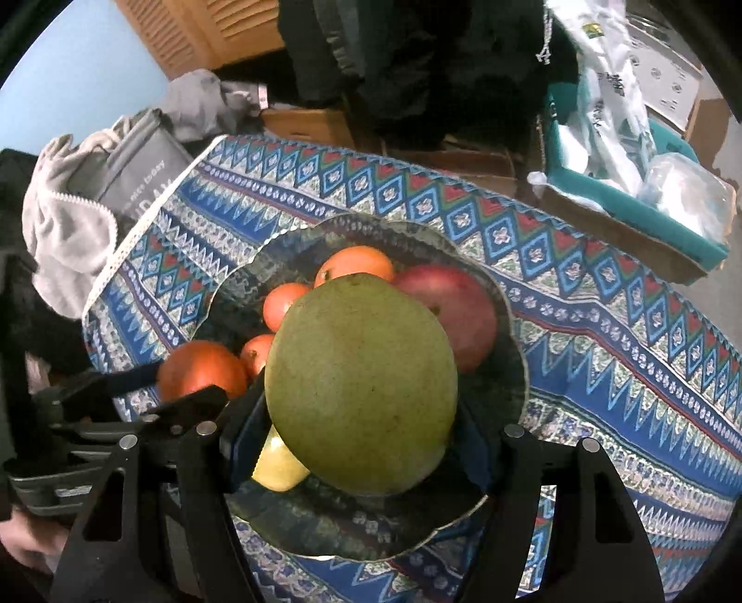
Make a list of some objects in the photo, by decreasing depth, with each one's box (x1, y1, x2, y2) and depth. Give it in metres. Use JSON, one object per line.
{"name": "dark glass bowl", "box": [195, 214, 528, 561], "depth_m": 0.169}
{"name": "red apple", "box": [392, 265, 497, 374], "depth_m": 0.139}

